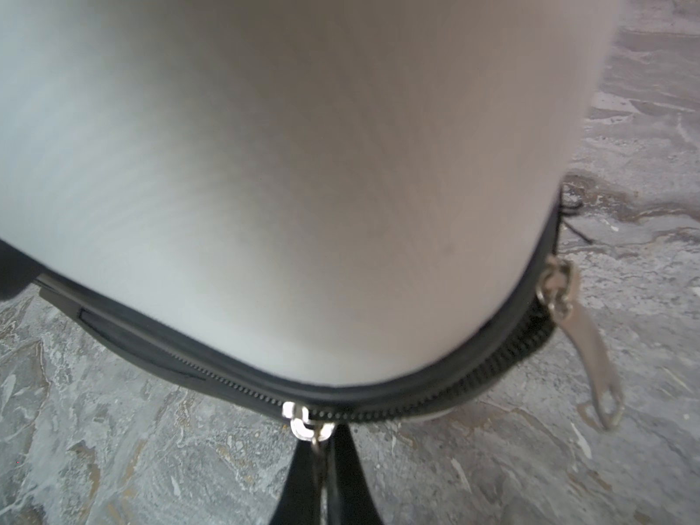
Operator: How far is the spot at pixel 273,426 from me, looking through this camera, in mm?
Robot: Around 173 mm.
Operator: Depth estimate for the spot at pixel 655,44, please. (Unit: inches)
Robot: About 11.2 in.
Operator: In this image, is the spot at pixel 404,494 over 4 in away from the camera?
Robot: Yes.
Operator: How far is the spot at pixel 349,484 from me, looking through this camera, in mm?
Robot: Roughly 65 mm from the viewpoint.
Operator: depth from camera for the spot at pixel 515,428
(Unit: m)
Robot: Roughly 0.153 m from the viewpoint.
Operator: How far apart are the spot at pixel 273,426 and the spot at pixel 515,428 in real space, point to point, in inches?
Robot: I get 5.0 in.
